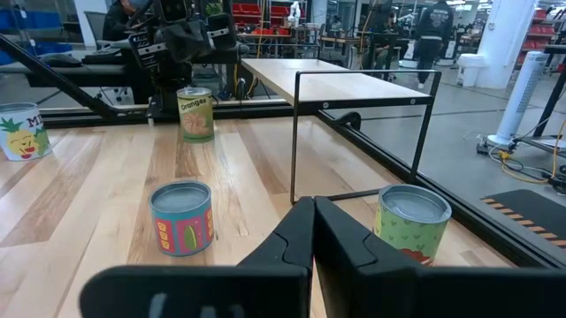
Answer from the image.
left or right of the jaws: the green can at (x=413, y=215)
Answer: Right, I think.
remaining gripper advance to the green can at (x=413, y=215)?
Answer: Around 13.7 cm to go.
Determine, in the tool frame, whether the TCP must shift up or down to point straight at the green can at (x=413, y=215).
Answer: It's down in the gripper's frame.
